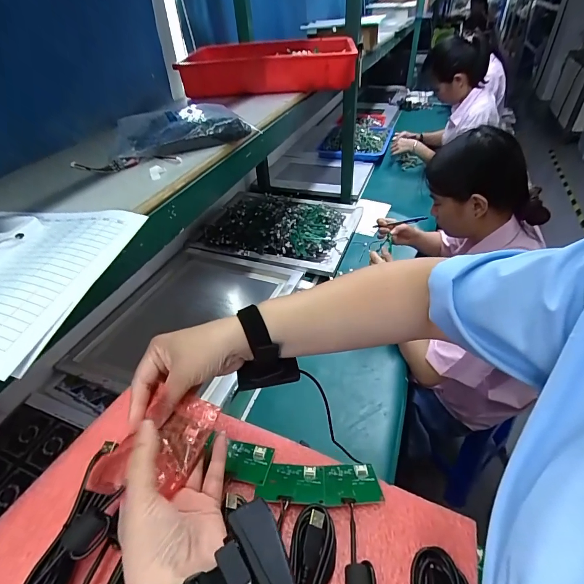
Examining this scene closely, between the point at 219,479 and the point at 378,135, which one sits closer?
the point at 219,479

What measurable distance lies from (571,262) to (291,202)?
1.148 m

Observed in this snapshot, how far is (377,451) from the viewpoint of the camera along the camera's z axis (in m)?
0.696

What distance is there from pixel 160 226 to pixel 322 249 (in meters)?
0.700

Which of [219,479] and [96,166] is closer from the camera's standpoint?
[219,479]

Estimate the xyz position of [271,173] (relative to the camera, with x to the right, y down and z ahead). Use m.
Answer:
(-0.089, -0.507, 1.508)

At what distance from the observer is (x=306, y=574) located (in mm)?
290

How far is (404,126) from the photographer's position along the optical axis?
2558 millimetres

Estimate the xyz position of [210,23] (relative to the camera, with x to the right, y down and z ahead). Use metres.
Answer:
(-0.230, -0.760, 0.996)

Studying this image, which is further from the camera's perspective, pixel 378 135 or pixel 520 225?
pixel 378 135

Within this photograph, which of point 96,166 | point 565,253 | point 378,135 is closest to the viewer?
point 565,253

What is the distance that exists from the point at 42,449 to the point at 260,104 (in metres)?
0.845

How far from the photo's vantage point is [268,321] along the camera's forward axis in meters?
0.358

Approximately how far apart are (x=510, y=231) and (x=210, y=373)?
0.708 m

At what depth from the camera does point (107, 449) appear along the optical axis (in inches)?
15.00

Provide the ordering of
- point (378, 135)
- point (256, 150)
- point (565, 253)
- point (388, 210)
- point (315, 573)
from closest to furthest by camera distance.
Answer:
point (565, 253) < point (315, 573) < point (256, 150) < point (388, 210) < point (378, 135)

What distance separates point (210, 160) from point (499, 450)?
137.9 cm

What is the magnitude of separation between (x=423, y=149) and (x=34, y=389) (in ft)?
5.816

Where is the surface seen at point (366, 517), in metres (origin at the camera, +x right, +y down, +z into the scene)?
(0.074, 0.222, 0.347)

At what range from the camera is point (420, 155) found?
171.4 centimetres

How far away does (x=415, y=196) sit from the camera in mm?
1441

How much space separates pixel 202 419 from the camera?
1.102 ft

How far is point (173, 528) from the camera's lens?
0.243 meters
